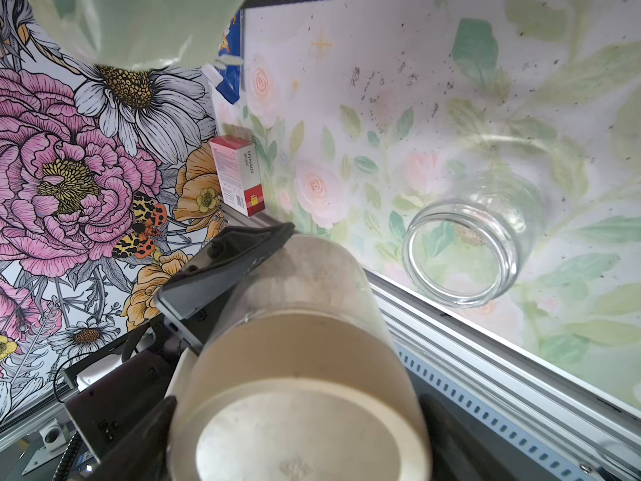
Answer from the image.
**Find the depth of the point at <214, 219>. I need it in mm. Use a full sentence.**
The point at <214, 219> is at a depth of 703 mm.

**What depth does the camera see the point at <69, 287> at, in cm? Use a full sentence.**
The camera is separated from the point at <69, 287> by 50.7 cm.

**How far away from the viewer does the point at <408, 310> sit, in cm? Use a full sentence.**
The point at <408, 310> has a depth from the camera of 40.2 cm.

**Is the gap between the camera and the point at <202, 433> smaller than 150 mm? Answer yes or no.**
yes

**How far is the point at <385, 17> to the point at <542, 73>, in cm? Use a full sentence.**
The point at <385, 17> and the point at <542, 73> sit about 14.5 cm from each other.

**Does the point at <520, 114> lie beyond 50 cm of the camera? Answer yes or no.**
no

